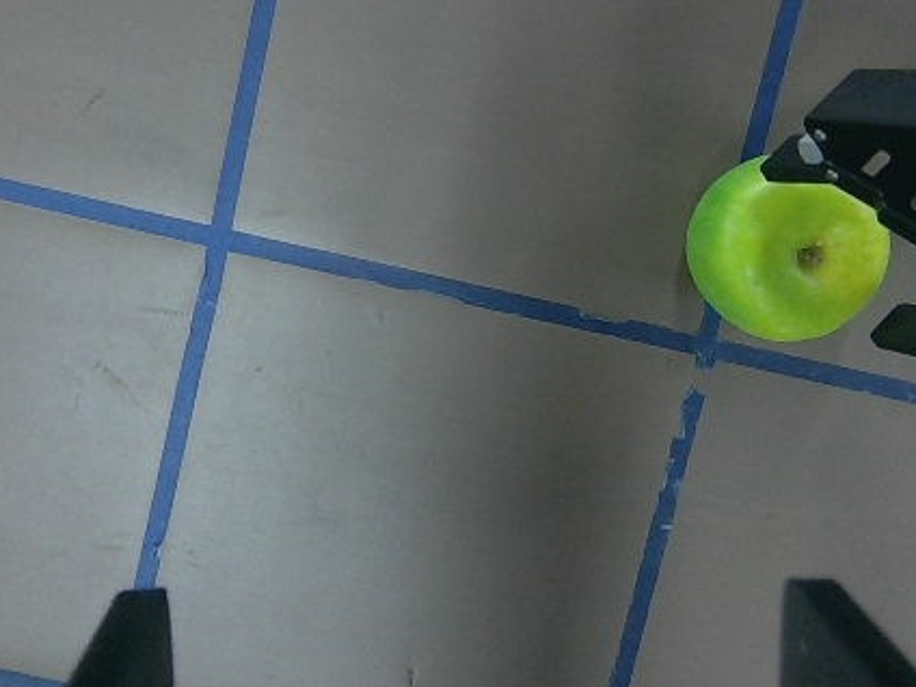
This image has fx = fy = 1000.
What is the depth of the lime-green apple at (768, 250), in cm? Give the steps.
Physical size ≈ 7.8 cm
Opposite edges: (693, 220), (873, 293)
Size in the image = √((873 - 693)² + (293 - 220)²) = 194 px
Distance from the camera = focal length × physical size / size in the image = 1000 × 7.8 / 194 = 40.2 cm
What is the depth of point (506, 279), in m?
0.48
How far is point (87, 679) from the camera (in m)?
0.12
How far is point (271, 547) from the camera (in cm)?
49.0
